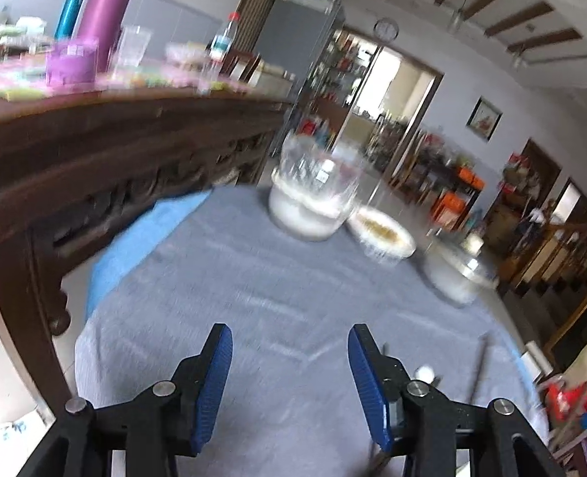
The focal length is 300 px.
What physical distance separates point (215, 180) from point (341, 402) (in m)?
0.547

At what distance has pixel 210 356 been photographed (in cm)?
9.0

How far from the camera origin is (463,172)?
363.2 cm

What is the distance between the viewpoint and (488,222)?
435.3 centimetres

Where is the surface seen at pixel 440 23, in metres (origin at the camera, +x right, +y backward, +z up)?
(2.160, -3.219, 3.181)

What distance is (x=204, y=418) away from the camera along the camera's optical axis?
0.070 metres

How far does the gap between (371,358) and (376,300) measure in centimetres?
44.5

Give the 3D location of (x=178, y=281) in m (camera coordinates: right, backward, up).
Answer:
(-0.146, -0.361, -0.053)

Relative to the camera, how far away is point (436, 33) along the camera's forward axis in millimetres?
3455

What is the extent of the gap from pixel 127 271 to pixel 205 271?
0.357 feet

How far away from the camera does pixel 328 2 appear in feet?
7.372

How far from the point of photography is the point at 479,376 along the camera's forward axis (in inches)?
17.28

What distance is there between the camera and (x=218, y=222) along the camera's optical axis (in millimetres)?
512

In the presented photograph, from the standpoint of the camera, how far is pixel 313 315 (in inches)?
16.37

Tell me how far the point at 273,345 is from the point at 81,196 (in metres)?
0.282

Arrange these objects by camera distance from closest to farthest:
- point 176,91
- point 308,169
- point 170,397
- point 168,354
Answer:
point 170,397 → point 168,354 → point 176,91 → point 308,169

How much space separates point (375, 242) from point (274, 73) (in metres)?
1.645

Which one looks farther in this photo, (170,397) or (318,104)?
(318,104)

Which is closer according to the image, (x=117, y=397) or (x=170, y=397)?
(x=170, y=397)

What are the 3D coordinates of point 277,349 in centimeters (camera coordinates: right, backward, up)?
(-1.9, -33.9, -13.0)

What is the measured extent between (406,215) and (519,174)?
2.645m

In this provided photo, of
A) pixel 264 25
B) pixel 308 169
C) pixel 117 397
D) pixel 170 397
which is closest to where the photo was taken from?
pixel 170 397

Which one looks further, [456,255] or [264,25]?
[264,25]
